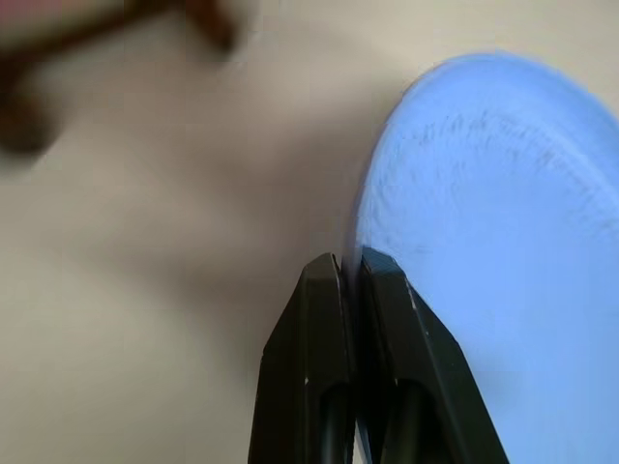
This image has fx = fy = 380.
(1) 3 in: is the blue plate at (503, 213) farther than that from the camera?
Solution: yes
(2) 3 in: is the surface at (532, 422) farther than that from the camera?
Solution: yes
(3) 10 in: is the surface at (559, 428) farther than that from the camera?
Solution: no
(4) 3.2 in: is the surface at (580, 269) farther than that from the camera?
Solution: yes
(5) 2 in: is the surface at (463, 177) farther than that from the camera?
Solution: yes
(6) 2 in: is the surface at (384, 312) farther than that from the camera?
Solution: yes
